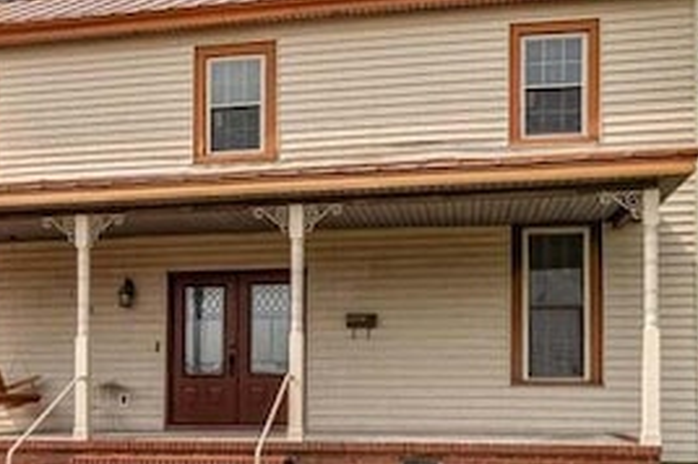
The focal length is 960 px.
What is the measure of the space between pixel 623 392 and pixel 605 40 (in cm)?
394

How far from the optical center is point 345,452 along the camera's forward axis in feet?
31.3

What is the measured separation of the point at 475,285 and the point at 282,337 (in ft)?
7.85

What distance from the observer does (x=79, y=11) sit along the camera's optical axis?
1260 cm

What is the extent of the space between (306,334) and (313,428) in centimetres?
112

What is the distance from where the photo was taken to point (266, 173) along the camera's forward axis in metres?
9.96

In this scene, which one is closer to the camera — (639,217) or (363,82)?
(639,217)

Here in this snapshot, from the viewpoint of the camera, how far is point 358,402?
11.4 meters

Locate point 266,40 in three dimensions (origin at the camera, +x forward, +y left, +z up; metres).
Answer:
(12.01, 1.03, 2.34)

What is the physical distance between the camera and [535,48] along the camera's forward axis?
11640 millimetres

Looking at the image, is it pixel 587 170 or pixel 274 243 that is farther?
pixel 274 243

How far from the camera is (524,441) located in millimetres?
9893

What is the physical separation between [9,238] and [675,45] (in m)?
8.18

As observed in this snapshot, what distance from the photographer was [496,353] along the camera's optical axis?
36.8ft

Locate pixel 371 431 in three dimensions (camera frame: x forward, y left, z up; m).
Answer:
(11.21, -0.25, -2.33)

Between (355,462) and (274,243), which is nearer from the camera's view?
(355,462)

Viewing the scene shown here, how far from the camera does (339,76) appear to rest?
11839 mm

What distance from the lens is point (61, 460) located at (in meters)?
9.80

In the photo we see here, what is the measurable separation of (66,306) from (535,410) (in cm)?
585

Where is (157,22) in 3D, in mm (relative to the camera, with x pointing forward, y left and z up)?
(11959, 2388, 2593)

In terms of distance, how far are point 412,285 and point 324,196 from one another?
6.96ft
